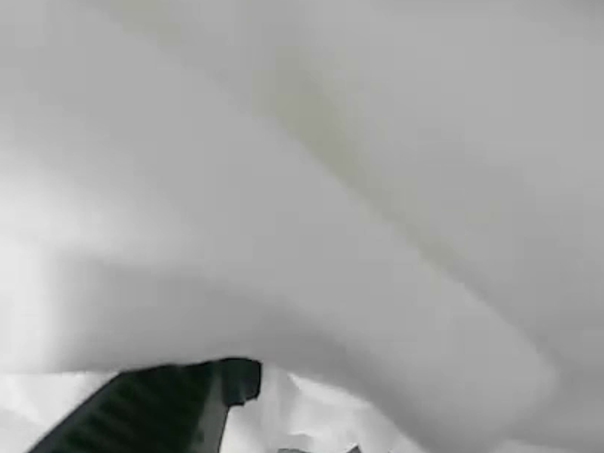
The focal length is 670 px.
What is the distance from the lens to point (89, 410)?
0.12 m

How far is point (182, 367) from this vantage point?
13.5cm

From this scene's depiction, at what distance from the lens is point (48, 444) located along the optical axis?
110 mm

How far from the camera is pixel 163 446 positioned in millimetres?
117
